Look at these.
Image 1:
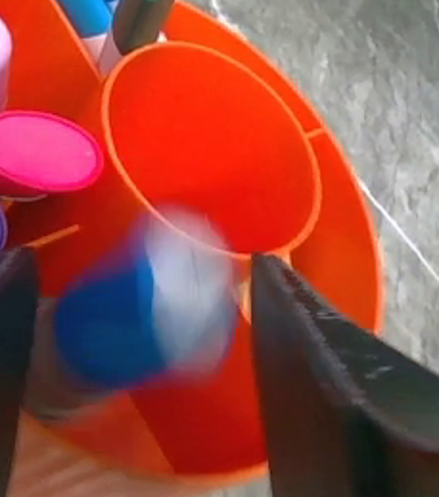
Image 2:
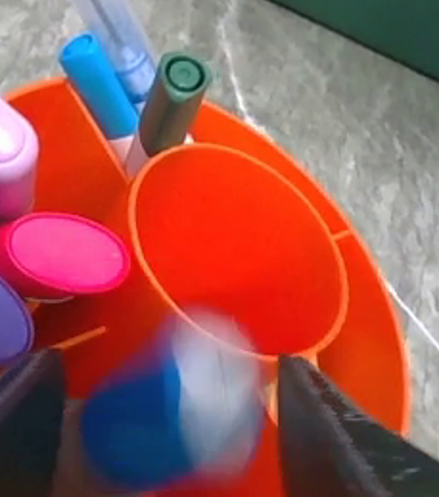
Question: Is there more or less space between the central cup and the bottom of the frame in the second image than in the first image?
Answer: less

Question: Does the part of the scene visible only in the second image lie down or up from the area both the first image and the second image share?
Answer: up

